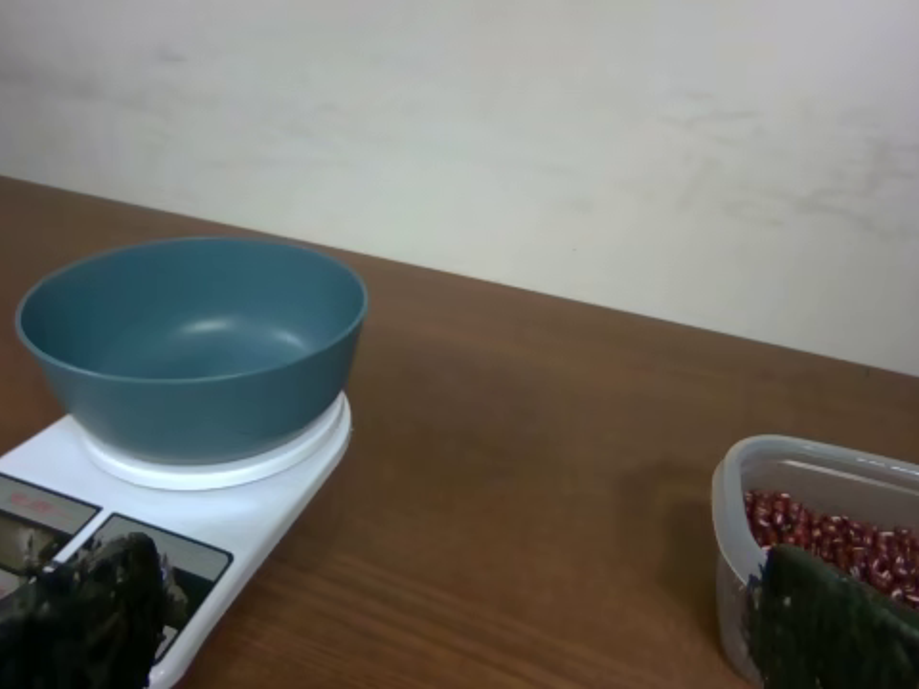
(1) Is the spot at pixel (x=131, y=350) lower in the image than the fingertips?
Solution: No
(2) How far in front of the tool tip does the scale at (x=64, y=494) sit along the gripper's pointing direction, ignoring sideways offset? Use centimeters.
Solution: 17.1 cm
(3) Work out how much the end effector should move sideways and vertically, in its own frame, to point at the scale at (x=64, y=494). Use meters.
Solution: 0.198 m left and 0.122 m down
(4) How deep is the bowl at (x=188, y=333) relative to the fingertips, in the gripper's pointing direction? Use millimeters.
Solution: 287 mm
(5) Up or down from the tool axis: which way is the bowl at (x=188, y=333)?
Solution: Down
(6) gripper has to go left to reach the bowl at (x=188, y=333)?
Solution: Yes
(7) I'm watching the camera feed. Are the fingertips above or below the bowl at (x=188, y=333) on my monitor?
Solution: Below
